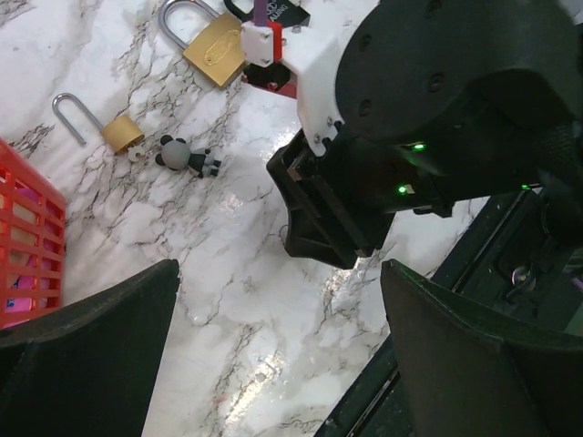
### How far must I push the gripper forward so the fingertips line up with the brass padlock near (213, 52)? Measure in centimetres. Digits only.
27.3

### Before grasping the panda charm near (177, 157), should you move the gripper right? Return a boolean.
false

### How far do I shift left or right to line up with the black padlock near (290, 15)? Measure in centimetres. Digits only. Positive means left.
-0.3

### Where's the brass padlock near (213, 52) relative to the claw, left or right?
left

